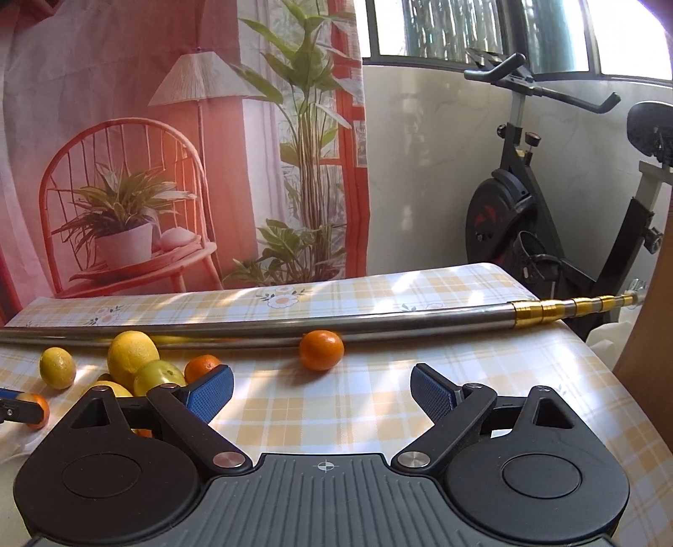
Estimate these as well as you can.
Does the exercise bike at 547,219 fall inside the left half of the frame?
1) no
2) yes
1)

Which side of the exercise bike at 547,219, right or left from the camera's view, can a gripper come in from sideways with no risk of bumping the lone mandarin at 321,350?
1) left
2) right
2)

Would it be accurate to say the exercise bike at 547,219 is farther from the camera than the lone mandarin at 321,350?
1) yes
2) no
1)

